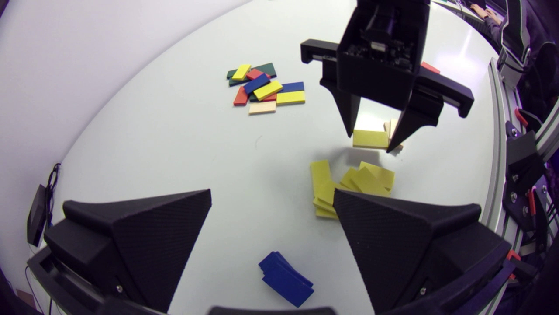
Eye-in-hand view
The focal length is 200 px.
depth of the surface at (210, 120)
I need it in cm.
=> 30.3
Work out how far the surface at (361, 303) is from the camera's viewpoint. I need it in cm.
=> 13.0
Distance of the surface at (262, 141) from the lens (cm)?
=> 26.0
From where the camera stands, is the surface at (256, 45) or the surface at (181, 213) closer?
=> surface at (181, 213)
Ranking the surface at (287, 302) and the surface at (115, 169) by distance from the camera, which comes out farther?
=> surface at (115, 169)
